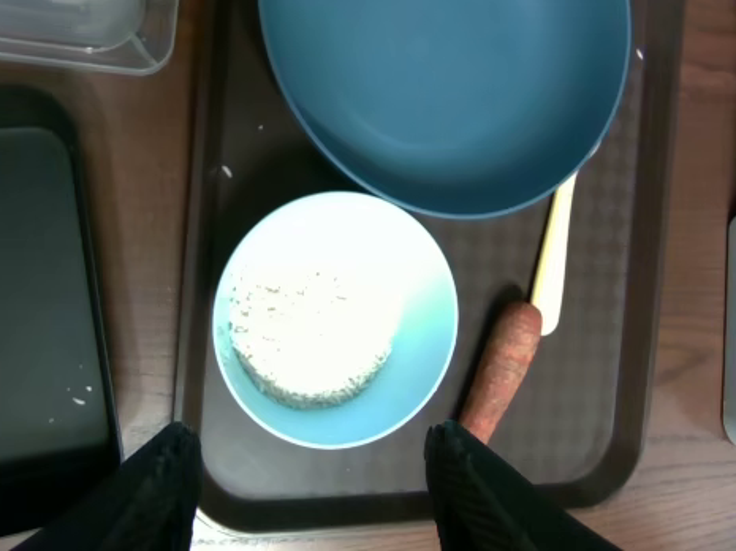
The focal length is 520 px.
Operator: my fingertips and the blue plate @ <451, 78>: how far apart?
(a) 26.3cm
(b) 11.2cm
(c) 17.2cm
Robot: a
